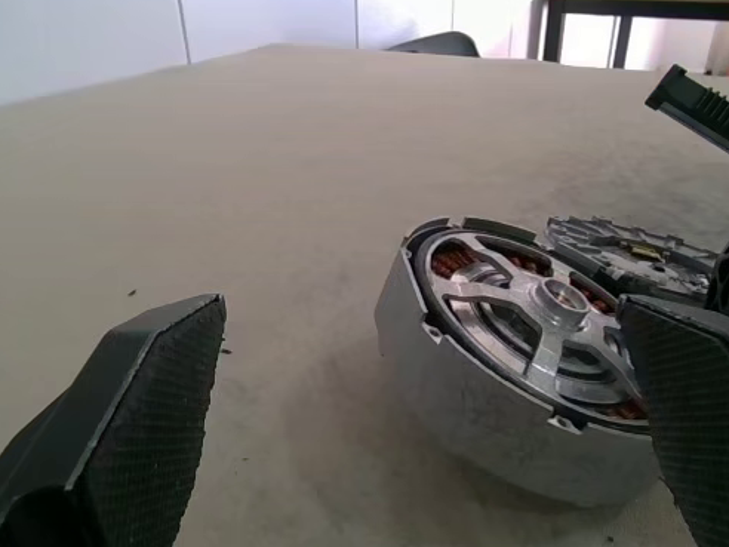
Query: which of the grey notched lid @ [627, 252] and the surface at [618, 377] does the camera see from farther away
Result: The grey notched lid @ [627, 252] is farther.
Query: Please estimate how far the housing @ [483, 398] lies from the grey notched lid @ [627, 252]. [metres]
Result: That's roughly 0.091 m.
Query: Of the surface at [673, 475] and the surface at [596, 267], is the latter farther from the camera? Write 1 for yes and 0 for no.
Result: 1
Query: Are the camera and the surface at [371, 509] separated by more than 0.2 m? Write 1 for yes and 0 for no.
Result: 0
Query: Is the separation between the housing @ [483, 398] and the camera under 0.22 m? Write 1 for yes and 0 for no.
Result: 1
Query: the depth at the surface at [682, 260]? [metres]
Result: Maybe 0.179 m.
